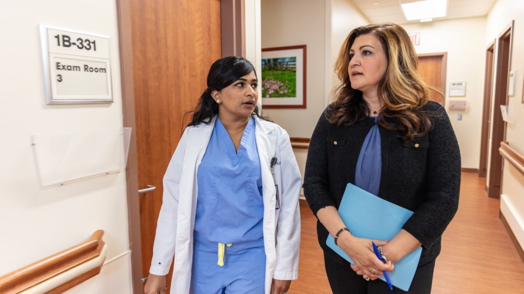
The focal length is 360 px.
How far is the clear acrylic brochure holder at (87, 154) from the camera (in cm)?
131.3
